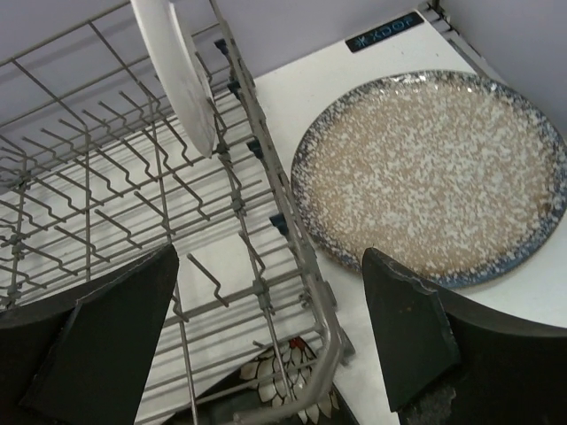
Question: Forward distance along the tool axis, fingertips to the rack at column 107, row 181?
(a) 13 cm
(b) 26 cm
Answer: (b) 26 cm

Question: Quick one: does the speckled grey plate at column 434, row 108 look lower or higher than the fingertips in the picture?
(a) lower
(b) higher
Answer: (b) higher

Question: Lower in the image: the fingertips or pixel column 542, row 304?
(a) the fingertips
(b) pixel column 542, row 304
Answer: (b) pixel column 542, row 304

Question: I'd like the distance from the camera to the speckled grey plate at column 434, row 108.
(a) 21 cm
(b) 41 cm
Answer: (b) 41 cm

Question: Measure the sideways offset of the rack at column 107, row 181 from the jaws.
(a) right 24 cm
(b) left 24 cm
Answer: (b) left 24 cm

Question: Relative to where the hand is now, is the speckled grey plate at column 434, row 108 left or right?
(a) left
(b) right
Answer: (b) right

